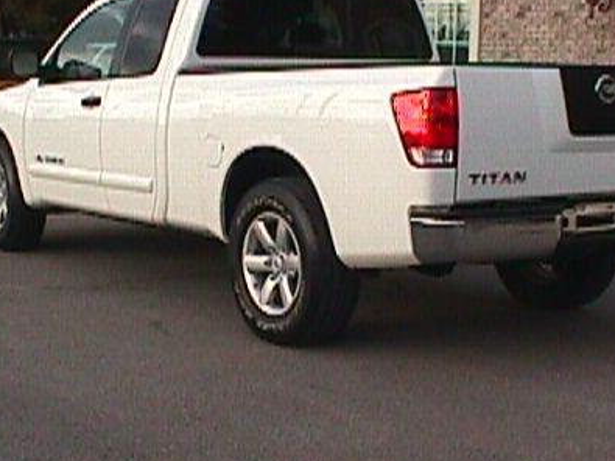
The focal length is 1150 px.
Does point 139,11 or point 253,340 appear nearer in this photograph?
point 253,340

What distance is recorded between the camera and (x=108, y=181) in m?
7.35

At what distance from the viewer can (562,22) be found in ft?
45.0

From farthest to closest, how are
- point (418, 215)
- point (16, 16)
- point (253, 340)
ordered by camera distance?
point (16, 16) > point (253, 340) > point (418, 215)

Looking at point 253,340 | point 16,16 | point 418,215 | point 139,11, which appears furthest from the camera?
point 16,16

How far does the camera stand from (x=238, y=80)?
6245 mm

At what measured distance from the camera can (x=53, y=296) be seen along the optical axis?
24.0 feet

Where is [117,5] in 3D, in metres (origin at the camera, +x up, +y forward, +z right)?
(1.49, 7.67, -1.26)

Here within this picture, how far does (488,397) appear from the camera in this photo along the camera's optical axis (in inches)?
207

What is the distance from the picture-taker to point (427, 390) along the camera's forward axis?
5.36 meters

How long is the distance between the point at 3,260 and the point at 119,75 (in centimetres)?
203

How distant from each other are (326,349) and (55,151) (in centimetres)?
292

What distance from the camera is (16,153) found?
28.0ft

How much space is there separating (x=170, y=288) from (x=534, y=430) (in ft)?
11.2

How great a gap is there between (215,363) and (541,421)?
1701 millimetres

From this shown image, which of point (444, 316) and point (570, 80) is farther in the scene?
point (444, 316)

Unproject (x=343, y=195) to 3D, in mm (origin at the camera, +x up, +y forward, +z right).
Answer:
(171, 5603, 175)

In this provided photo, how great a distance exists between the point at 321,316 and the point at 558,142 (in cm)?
148

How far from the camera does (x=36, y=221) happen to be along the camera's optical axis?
8.80 m

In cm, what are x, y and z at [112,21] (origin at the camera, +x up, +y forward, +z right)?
(139, 769, -129)

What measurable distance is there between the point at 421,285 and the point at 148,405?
10.5 feet

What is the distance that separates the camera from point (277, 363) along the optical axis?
578 cm

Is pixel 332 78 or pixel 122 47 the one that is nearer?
pixel 332 78
